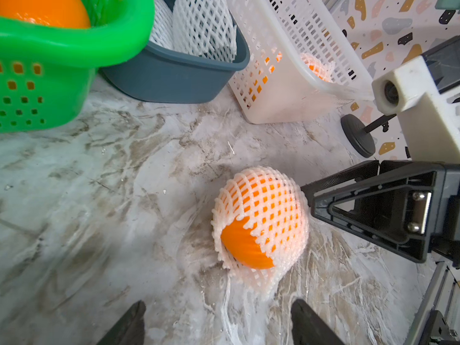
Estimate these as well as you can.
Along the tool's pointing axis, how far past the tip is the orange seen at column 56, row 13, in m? 0.079 m
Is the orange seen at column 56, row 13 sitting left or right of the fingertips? left
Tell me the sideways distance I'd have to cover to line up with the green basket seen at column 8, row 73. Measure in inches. 3.7 in left
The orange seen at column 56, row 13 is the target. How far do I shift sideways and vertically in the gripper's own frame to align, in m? 0.087 m left / 0.118 m up
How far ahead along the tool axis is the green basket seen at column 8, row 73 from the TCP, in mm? 46 mm
